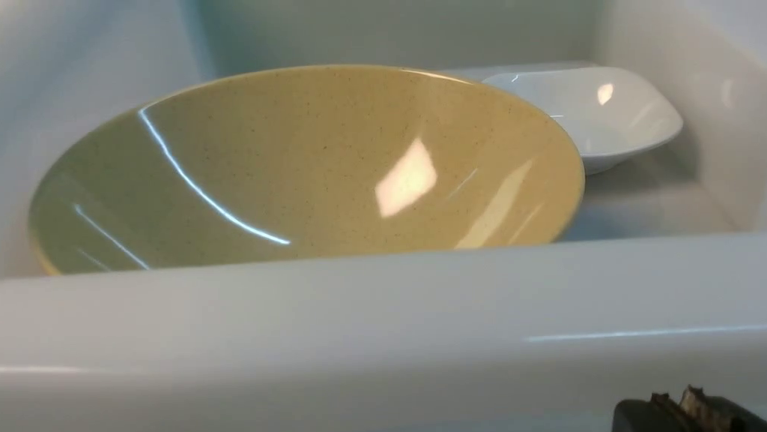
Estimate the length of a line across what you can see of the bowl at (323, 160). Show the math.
Real size ≈ 22.9 cm
Opposite edges: (42, 179), (574, 145)
Size in the image = sqrt((574 - 42)^2 + (179 - 145)^2) = 533 px
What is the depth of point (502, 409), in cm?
14.0
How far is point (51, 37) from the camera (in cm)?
30.7
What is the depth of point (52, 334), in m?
0.137
